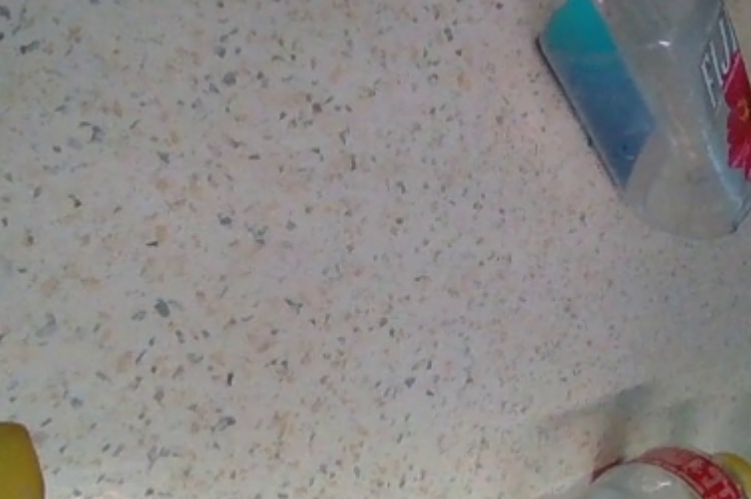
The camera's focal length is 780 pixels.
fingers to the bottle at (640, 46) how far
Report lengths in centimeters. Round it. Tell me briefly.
About 19 cm.

